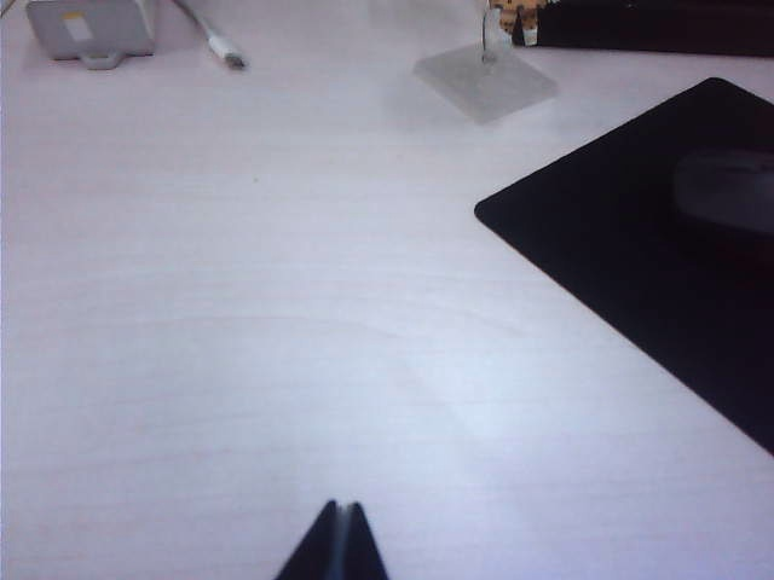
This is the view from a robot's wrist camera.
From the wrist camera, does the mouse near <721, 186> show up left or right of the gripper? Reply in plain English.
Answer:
Right, as far as I can tell.
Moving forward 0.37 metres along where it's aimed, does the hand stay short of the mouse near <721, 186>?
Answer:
no
